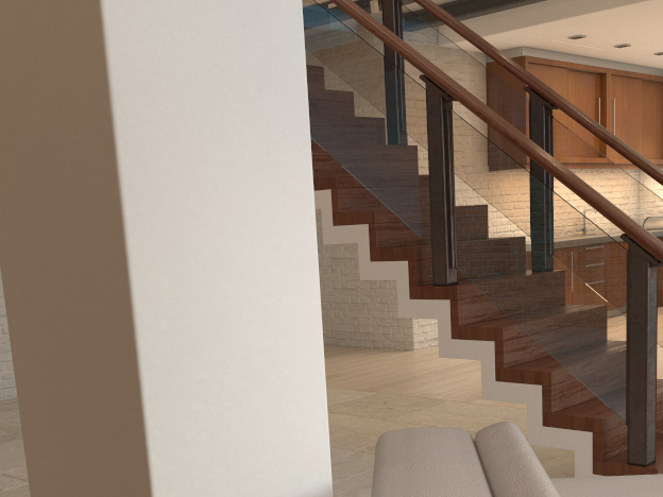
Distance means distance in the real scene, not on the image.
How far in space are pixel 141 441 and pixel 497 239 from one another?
3010 millimetres

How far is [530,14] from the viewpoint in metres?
8.50

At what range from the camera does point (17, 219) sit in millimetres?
1786

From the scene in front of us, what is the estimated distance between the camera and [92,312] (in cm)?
163

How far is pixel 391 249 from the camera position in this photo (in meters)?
4.73

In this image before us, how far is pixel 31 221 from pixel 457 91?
2.97 metres

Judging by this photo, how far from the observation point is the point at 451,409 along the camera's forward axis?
6026mm

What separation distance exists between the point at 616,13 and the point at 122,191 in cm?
738

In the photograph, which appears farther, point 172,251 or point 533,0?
point 533,0

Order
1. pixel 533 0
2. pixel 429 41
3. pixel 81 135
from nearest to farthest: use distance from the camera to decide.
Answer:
pixel 81 135, pixel 429 41, pixel 533 0

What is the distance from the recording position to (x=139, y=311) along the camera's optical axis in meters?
1.56

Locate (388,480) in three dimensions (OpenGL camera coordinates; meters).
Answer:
(0.11, -0.46, -1.82)

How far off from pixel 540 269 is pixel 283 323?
2.61 m

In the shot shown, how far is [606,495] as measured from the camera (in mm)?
2348

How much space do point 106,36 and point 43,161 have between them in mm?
287

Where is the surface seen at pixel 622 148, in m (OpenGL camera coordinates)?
(1.46, 0.49, -4.82)

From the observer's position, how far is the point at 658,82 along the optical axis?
1167 cm

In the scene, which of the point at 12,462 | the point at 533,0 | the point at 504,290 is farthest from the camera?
the point at 533,0

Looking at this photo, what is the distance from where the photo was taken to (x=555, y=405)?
4140 mm

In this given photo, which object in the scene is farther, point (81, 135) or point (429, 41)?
point (429, 41)

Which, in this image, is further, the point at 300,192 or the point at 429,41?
the point at 429,41

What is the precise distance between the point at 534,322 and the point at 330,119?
5.19 feet

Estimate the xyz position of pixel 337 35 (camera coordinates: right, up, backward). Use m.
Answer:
(0.03, 1.06, -4.97)
